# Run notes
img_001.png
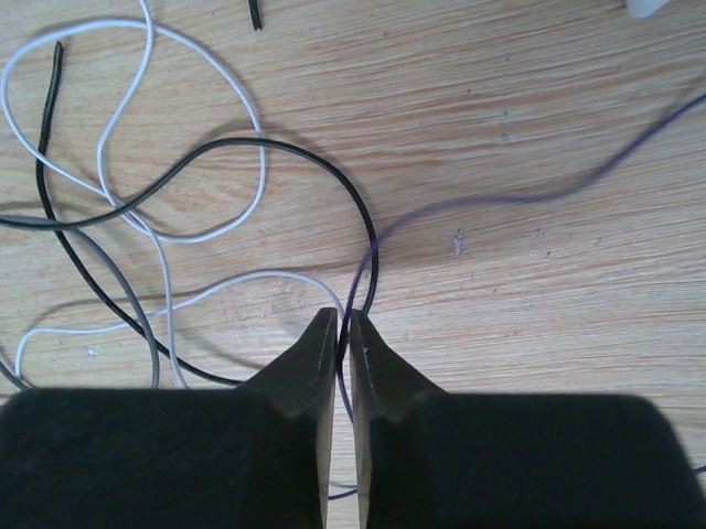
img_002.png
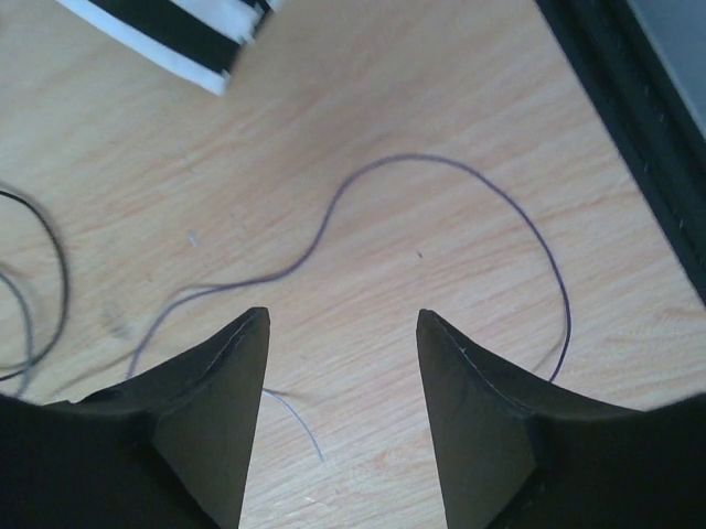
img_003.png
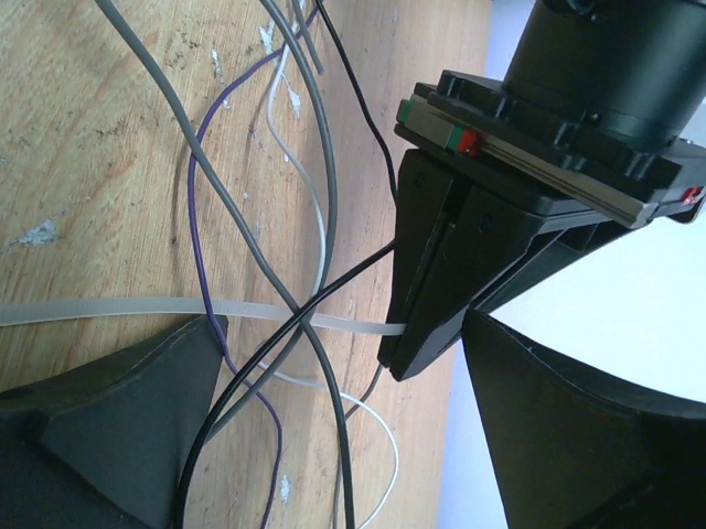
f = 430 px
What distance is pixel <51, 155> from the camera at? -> It's 10.0 centimeters away.
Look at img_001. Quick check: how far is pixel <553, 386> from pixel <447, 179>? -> It's about 9.6 centimeters.
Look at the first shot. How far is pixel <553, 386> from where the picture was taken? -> Maybe 17.5 centimeters.
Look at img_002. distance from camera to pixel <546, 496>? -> The depth is 6.0 centimeters.
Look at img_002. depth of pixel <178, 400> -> Approximately 7.1 centimeters.
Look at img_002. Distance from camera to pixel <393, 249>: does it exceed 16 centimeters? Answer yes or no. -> Yes.
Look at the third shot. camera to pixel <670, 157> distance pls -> The depth is 10.7 centimeters.
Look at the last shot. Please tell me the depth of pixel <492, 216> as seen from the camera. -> Its depth is about 12.1 centimeters.
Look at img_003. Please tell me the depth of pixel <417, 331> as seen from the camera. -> That's 15.1 centimeters.
